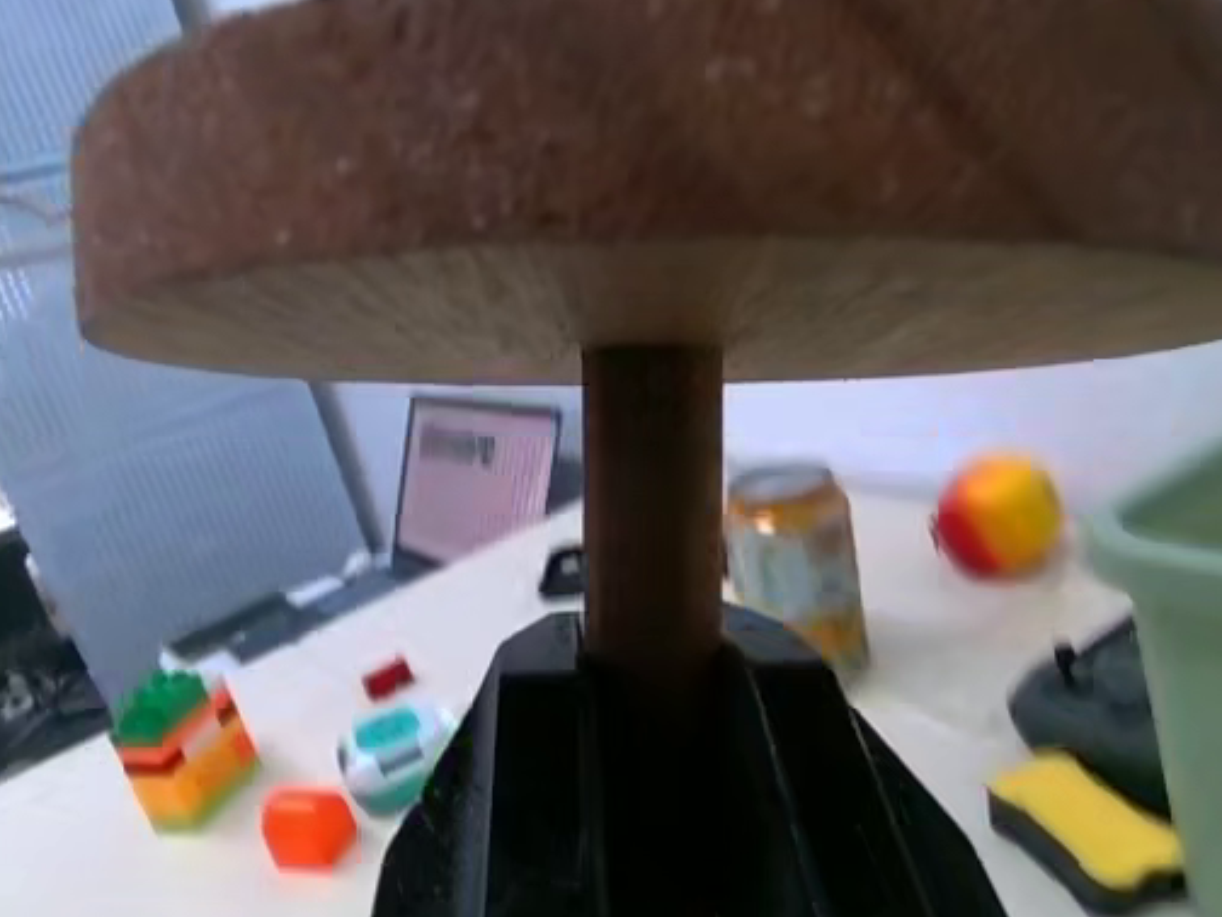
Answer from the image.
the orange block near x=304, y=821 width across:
0.05 m.
